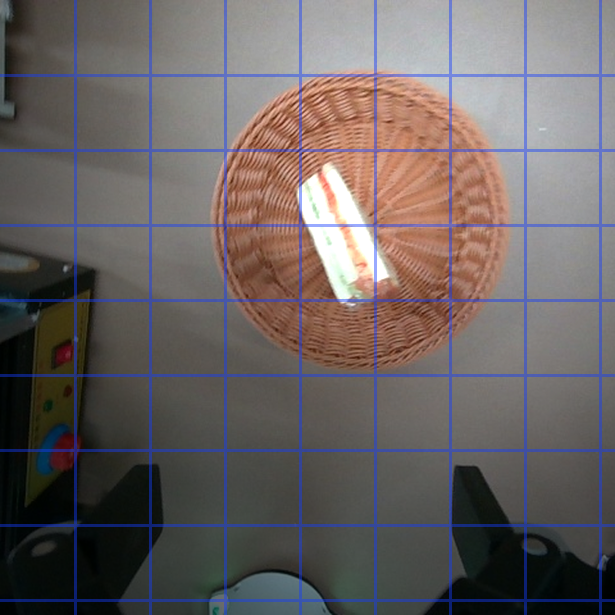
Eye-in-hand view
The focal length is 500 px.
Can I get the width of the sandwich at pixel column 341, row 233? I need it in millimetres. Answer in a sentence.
The width across the sandwich at pixel column 341, row 233 works out to 53 millimetres.

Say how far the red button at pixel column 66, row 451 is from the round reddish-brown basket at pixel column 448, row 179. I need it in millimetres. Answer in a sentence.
The distance from the red button at pixel column 66, row 451 to the round reddish-brown basket at pixel column 448, row 179 is 517 millimetres.

